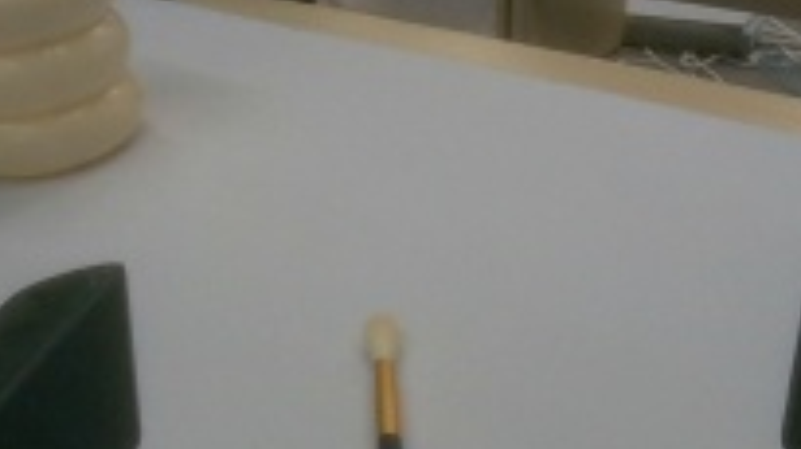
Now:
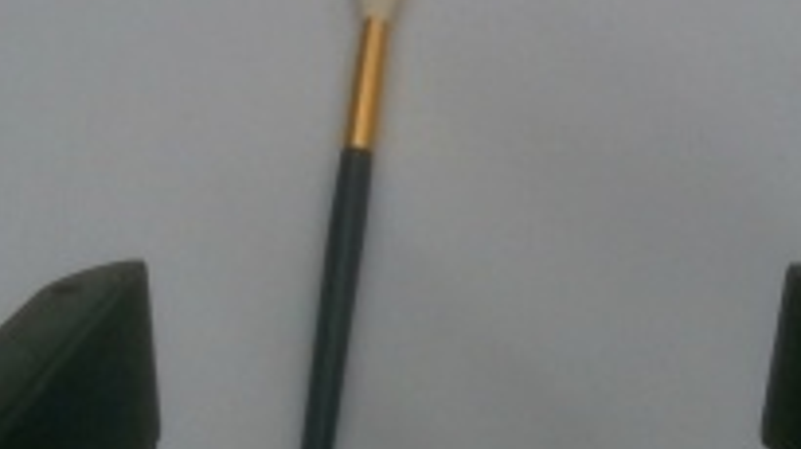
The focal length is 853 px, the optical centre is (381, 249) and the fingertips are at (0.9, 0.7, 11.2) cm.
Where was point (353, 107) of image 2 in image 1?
[379, 411]
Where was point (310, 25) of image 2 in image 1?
[336, 375]
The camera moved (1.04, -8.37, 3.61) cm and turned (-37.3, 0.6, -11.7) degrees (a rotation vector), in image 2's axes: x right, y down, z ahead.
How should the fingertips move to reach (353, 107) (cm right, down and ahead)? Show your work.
Same point in image 1: (379, 411)
Lens distortion: small
Without the rotation = (379, 411) rotated by (37.3, -0.6, 11.7) degrees = (396, -178)
Disparity in y = -178 − 107 = -285 px
Pixels from centre = -178 − 249 = -427 px
Depth = (focal length × move down − pixels from centre × move ahead) ÷ disparity = (853 × (-8.37) − (-427) × 3.61) ÷ (-285) = (-7139.61 − (-1541.47)) ÷ (-285) = -5598.14 ÷ (-285) = 19.6 cm
Right of the camera = (x − centre x) × depth ÷ focal length = (353 − 381) × 19.6 ÷ 853 = -0.6 cm
Down from the camera = (y − centre y) × depth ÷ focal length = (107 − 249) × 19.6 ÷ 853 = -3.3 cm
From the fingertips = (right, down, depth) − fingertips = (-0.6, -3.3, 19.6) − (0.9, 0.7, 11.2) = (-1.5, -4.0, 8.4) cm
Would the fingertips close on that exact spot? no
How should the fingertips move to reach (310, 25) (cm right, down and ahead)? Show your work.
Same point in image 1: (336, 375)
Lens distortion: small
Without the rotation = (336, 375) rotated by (37.3, -0.6, 11.7) degrees = (356, -233)
Disparity in y = -233 − 25 = -258 px
Pixels from centre = -233 − 249 = -482 px
Depth = (focal length × move down − pixels from centre × move ahead) ÷ disparity = (853 × (-8.37) − (-482) × 3.61) ÷ (-258) = (-7139.61 − (-1740.02)) ÷ (-258) = -5399.59 ÷ (-258) = 20.9 cm
Right of the camera = (x − centre x) × depth ÷ focal length = (310 − 381) × 20.9 ÷ 853 = -1.7 cm
Down from the camera = (y − centre y) × depth ÷ focal length = (25 − 249) × 20.9 ÷ 853 = -5.5 cm
From the fingertips = (right, down, depth) − fingertips = (-1.7, -5.5, 20.9) − (0.9, 0.7, 11.2) = (-2.6, -6.2, 9.7) cm
Would the fingertips close on that exact spot? no
